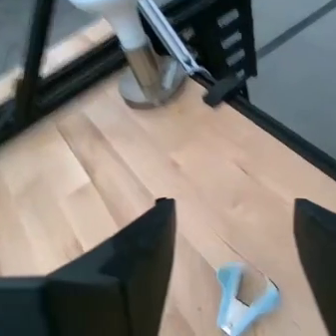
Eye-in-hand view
(1) Sideways and up-down adjustment to point the claw at the pale blue staple remover at [241, 296]?
(A) right 0.02 m / down 0.15 m
(B) right 0.02 m / up 0.15 m
Solution: A
(2) Distance from the jaw tips to the pale blue staple remover at [241, 296] along the approach axis?
(A) 0.13 m
(B) 0.36 m
(C) 0.21 m
Solution: A
